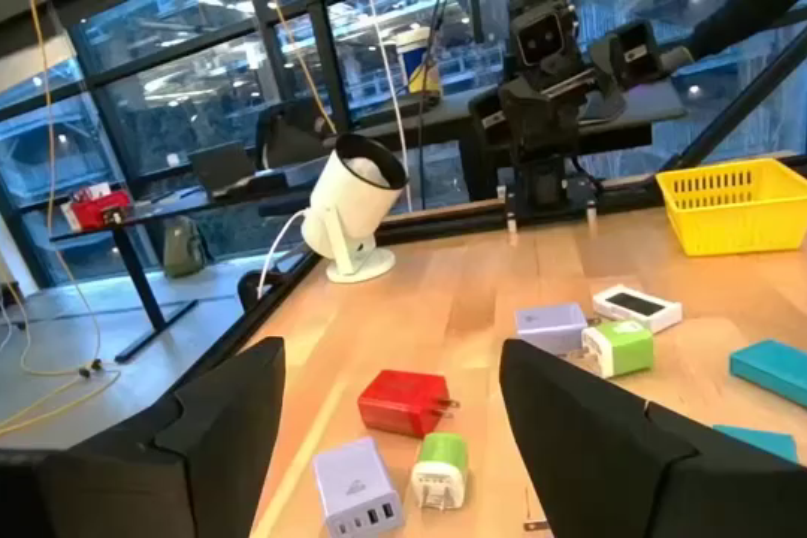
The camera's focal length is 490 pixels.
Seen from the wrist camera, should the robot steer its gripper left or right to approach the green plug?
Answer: right
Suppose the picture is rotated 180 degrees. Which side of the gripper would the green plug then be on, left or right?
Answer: left
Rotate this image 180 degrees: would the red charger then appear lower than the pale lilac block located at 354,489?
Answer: yes
